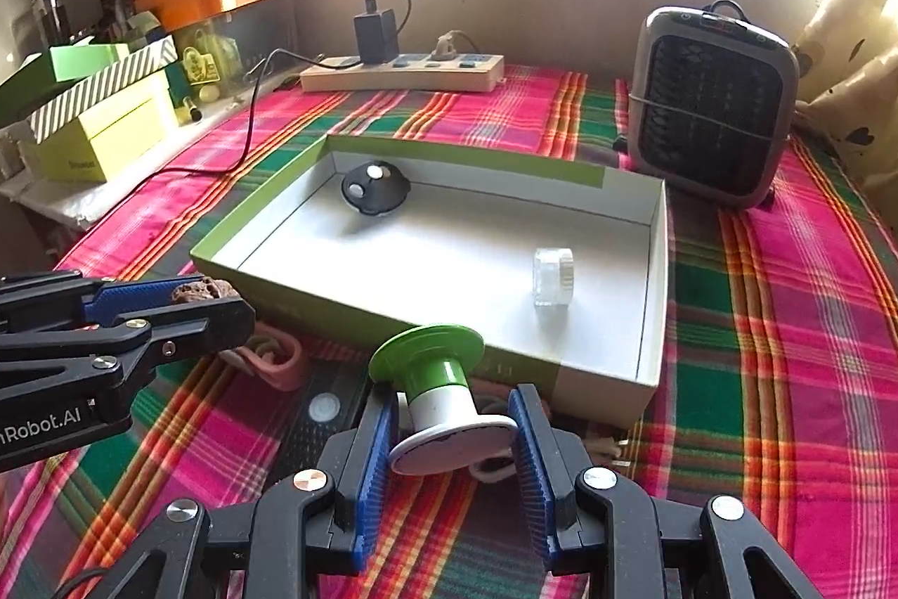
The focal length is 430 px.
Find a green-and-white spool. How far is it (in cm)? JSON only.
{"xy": [430, 361], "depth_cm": 11.2}
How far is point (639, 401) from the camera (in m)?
0.15
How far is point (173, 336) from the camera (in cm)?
11.3
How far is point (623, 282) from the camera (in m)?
0.22
